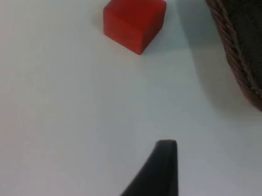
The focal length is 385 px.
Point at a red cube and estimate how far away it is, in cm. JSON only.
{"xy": [133, 17], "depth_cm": 40.1}
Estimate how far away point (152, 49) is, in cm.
44.3
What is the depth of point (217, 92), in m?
0.428
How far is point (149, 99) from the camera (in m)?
0.412
